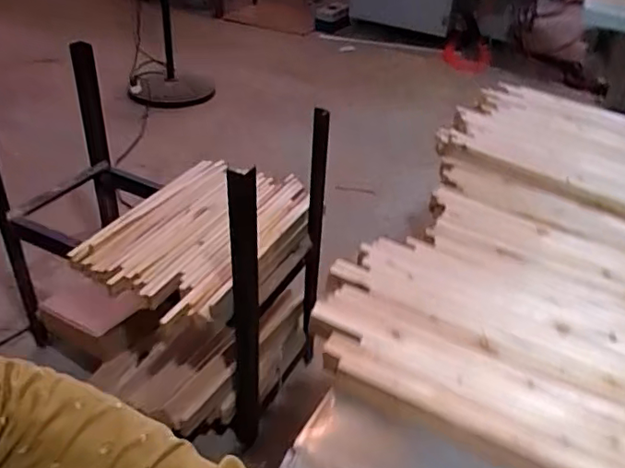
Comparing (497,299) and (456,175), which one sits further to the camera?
(456,175)

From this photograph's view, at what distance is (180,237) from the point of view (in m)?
1.37

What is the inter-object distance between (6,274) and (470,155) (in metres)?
1.55

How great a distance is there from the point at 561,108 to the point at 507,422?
38.61 inches

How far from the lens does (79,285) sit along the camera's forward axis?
1.94m

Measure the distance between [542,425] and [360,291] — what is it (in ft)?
0.99

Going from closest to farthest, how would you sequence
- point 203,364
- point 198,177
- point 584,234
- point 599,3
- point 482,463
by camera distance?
point 482,463 → point 584,234 → point 203,364 → point 198,177 → point 599,3

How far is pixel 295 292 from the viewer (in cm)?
159.5

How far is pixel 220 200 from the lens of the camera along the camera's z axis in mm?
1473

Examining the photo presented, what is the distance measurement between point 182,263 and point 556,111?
3.230 ft

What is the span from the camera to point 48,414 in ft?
1.12

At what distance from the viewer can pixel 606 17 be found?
1.72 metres

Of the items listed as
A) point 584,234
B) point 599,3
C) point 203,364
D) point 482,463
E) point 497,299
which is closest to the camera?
point 482,463

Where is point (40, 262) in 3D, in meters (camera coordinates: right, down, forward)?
(-0.904, 0.092, 1.977)

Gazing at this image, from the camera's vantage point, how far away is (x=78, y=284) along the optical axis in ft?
6.34

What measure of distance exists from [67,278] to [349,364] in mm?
1497

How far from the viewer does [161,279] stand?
48.33 inches

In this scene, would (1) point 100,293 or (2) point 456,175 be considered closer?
(2) point 456,175

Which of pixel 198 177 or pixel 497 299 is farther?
pixel 198 177

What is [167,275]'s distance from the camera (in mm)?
1244

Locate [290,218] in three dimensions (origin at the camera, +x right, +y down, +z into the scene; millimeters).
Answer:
(-51, -39, 1416)

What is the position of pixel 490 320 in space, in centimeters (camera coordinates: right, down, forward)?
(25.7, 12.4, 78.1)

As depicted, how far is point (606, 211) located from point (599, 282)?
0.22 m
